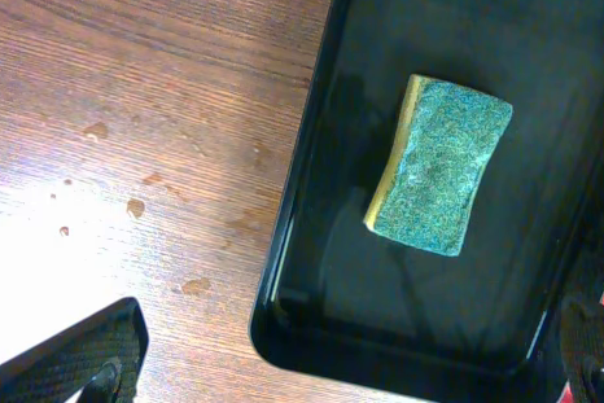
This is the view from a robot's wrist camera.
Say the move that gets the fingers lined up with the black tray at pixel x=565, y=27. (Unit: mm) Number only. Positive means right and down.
[125, -39]
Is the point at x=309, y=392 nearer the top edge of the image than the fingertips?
no
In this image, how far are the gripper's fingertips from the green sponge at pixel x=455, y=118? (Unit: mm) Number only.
160
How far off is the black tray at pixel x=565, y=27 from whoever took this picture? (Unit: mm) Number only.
248
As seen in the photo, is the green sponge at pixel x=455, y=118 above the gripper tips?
yes
